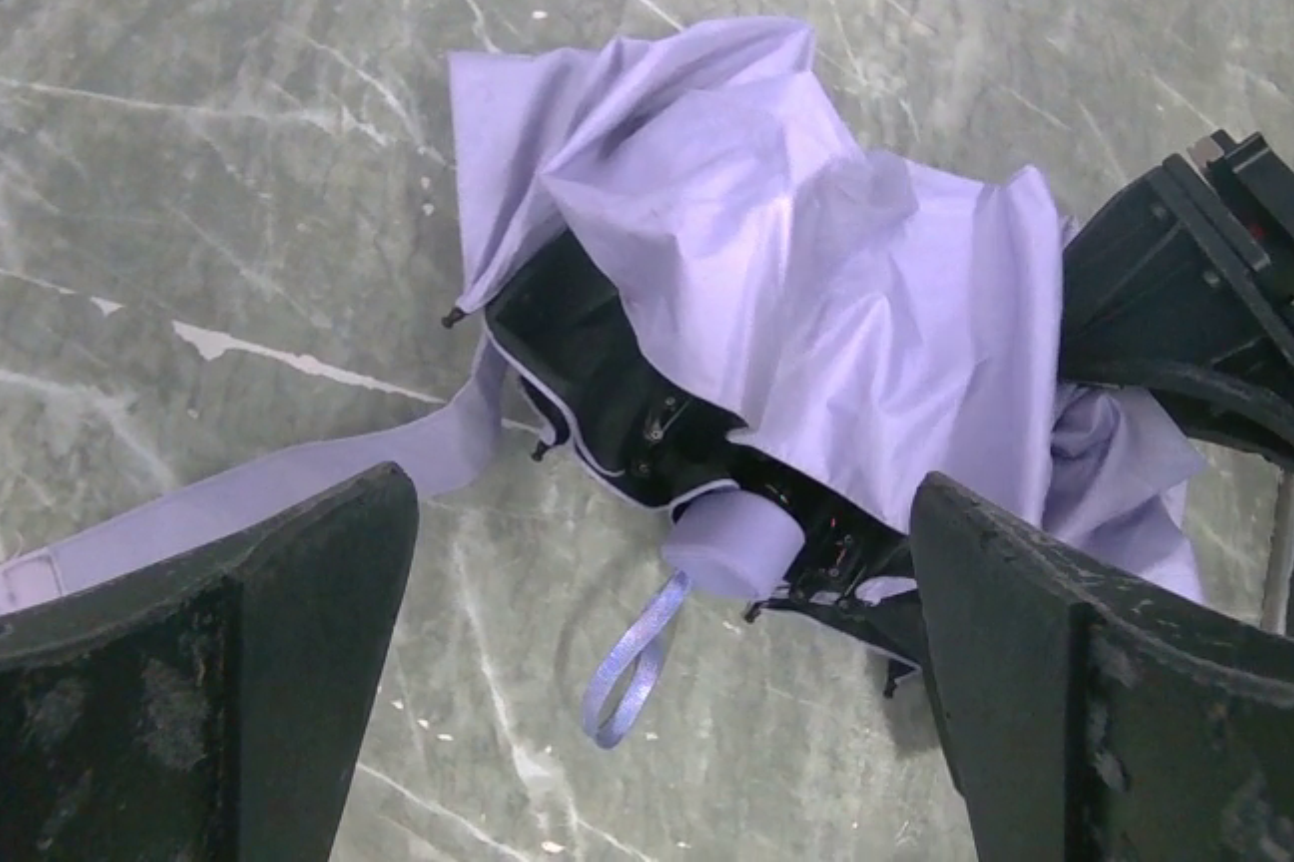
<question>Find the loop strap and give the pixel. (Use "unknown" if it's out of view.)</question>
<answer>632,653</answer>
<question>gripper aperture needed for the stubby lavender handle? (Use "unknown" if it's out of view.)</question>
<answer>Approximately 3.4 cm.</answer>
